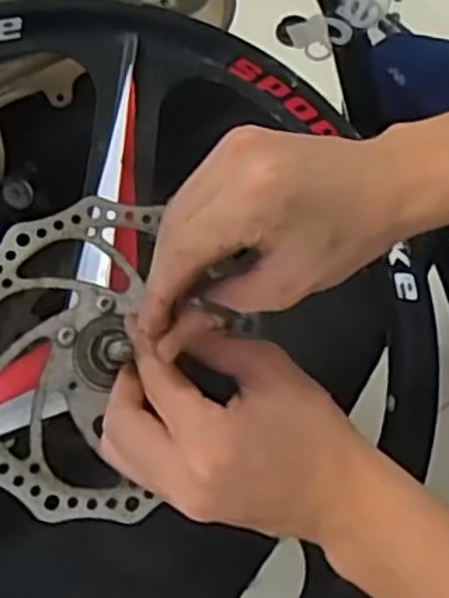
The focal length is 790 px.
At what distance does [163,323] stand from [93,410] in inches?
3.63

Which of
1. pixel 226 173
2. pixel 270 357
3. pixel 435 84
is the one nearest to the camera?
pixel 226 173

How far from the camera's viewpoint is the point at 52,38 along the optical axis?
46.6 cm

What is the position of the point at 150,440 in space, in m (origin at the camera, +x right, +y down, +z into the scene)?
(-0.032, 0.060, 0.371)

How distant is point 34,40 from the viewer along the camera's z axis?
46.3 centimetres

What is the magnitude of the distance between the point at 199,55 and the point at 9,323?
19.9 cm

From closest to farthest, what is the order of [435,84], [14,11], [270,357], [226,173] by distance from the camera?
[226,173]
[270,357]
[14,11]
[435,84]

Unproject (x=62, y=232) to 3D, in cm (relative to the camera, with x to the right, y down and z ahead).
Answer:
(-8.2, -3.5, 41.1)

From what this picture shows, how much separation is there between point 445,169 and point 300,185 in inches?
2.94

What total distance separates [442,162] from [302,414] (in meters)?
0.129

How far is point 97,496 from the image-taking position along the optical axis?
1.350 feet

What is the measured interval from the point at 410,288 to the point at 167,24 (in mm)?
230

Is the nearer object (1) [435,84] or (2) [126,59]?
(2) [126,59]

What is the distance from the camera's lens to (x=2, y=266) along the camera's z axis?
402 millimetres

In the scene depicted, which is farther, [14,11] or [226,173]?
[14,11]

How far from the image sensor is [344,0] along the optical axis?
0.461 m

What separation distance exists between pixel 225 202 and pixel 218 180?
0.012 meters

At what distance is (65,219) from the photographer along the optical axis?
412mm

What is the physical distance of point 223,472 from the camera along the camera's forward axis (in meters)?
0.347

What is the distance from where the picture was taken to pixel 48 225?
40.8 cm

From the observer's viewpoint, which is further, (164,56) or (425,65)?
(425,65)

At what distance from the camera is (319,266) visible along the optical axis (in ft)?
1.093

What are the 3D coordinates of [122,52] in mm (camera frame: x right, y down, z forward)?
(-64, -153, 479)
